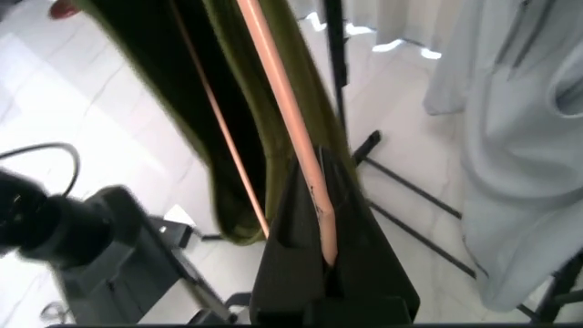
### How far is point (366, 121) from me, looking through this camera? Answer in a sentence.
I'd estimate 1.29 m.

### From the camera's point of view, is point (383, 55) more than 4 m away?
No

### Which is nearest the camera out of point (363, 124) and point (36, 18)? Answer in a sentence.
Point (363, 124) is nearer.

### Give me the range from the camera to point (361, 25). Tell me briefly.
Roughly 1.56 m from the viewpoint.

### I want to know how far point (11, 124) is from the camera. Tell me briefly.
1.80 m or so.

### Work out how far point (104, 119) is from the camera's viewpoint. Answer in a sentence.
Its depth is about 1.63 m.

